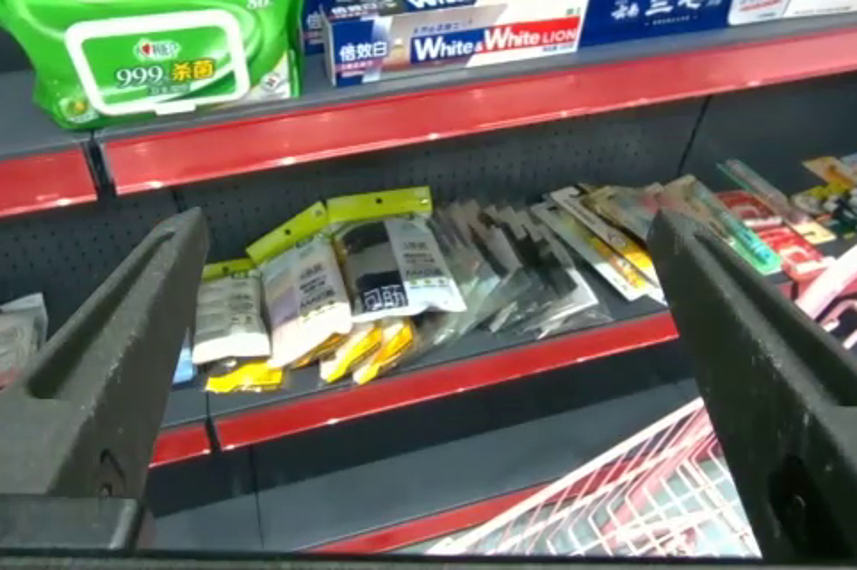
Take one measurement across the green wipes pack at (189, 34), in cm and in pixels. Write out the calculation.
Real size ≈ 18.6 cm
Endpoints: (23, 51), (298, 23)
Size in pixels = √((298 − 23)² + (51 − 23)²) = 276 px
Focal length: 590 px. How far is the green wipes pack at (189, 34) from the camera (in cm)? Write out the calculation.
Depth = focal length × real size ÷ size in pixels = 590 × 18.6 ÷ 276 = 39.8 cm
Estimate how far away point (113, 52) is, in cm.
40.2
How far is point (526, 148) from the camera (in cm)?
91.1
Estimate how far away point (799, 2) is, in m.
0.550
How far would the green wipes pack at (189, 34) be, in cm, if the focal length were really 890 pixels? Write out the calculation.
Depth = focal length × real size ÷ size in pixels = 890 × 18.6 ÷ 276 = 60.0 cm
